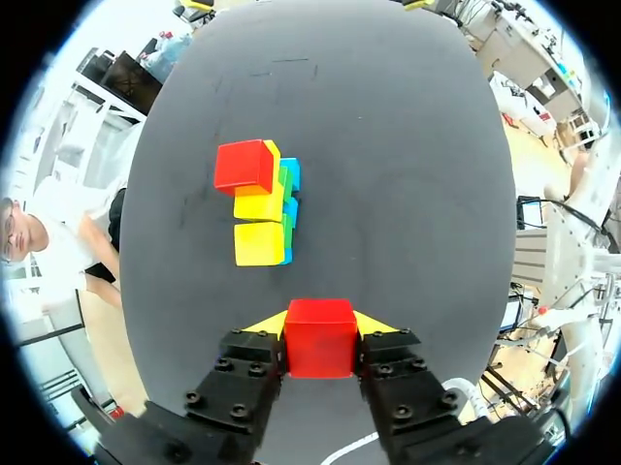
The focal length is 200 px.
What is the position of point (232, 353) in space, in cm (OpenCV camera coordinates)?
(-3.6, 4.7, 6.8)

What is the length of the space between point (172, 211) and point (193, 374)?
0.864 feet

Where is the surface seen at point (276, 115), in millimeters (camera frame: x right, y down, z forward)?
(-58, -161, 233)

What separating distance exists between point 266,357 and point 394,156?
241 mm

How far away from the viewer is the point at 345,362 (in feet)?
0.276

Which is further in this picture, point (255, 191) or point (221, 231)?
point (221, 231)

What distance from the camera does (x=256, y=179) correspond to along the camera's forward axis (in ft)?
0.369

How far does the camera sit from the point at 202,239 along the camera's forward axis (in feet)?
0.766

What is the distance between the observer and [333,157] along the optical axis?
0.228 metres

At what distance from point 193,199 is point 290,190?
0.487 ft

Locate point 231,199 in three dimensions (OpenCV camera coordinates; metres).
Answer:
(-0.109, -0.047, 0.233)

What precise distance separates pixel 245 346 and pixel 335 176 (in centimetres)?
20.0

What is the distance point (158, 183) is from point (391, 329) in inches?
13.81

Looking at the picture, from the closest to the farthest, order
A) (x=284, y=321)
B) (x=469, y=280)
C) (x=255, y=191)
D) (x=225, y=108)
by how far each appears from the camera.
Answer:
(x=284, y=321)
(x=255, y=191)
(x=469, y=280)
(x=225, y=108)

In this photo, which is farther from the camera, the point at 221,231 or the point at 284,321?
the point at 221,231

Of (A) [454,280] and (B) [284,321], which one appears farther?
(A) [454,280]

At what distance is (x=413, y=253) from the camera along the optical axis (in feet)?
0.723

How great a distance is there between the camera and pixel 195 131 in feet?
0.783

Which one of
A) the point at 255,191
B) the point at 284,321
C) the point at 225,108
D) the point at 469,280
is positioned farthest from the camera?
the point at 225,108

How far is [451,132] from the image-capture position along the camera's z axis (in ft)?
0.721

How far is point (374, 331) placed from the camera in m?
0.084

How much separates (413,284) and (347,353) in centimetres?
16.7

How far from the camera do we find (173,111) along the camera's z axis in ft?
0.798
